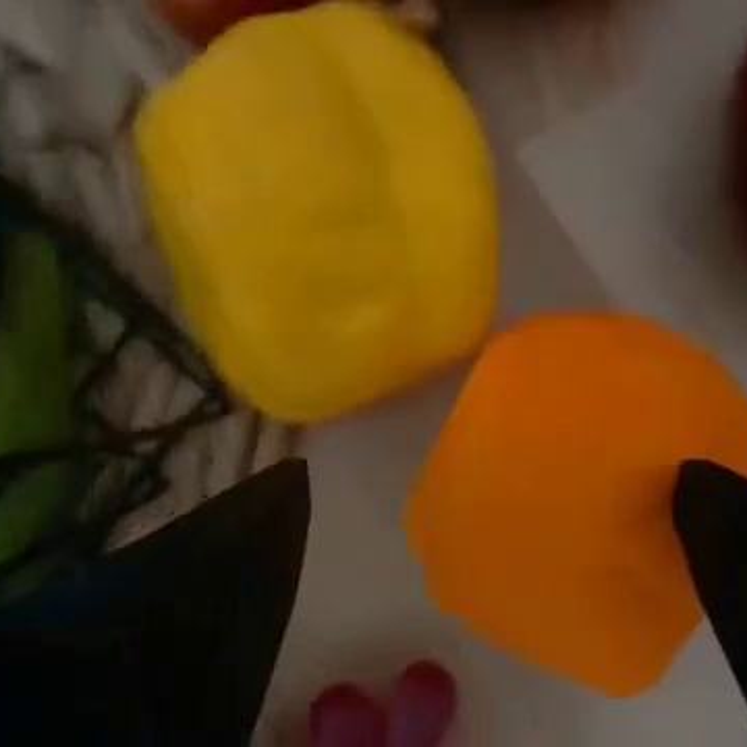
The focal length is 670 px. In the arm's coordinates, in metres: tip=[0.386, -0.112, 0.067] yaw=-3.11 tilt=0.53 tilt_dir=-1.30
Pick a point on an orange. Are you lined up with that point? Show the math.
Orange: at (584, 499)
Where the gripper would land: (508, 496)
Error right in the image ≈ 0.013 m
Error up in the image ≈ 0.000 m
Image right, in the arm's axes = (cos(yaw), sin(yaw)) = (cos(-3.11), sin(-3.11)) = (-1.000, -0.032)
Image up, in the arm's axes = (-sin(yaw), cos(yaw)) = (0.032, -1.000)
Move = error right · image right + error up · image up = 0.013 · (-1.000, -0.032) + 0.000 · (0.032, -1.000) = (-0.013, 0.000) m
Goal = tip + move = (0.386, -0.112) + (-0.013, 0.000) = (0.373, -0.112) m
Length of the move = √((-0.013)² + 0.000²) = 0.013 m
Lined up (within 0.02 m)? 0.013 < 0.02, so yes
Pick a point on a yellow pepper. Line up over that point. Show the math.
Yellow pepper: at (328, 198)
Where the gripper would land: (508, 496)
Error right in the image ≈ -0.030 m
Error up in the image ≈ 0.052 m
Image right, in the arm's axes = (cos(yaw), sin(yaw)) = (cos(-3.11), sin(-3.11)) = (-1.000, -0.032)
Image up, in the arm's axes = (-sin(yaw), cos(yaw)) = (0.032, -1.000)
Move = error right · image right + error up · image up = -0.030 · (-1.000, -0.032) + 0.052 · (0.032, -1.000) = (0.032, -0.051) m
Goal = tip + move = (0.386, -0.112) + (0.032, -0.051) = (0.418, -0.163) m
Length of the move = √(0.032² + (-0.051)²) = 0.060 m
Lined up before the move (within 0.02 m)? 0.060 ≥ 0.02, so no
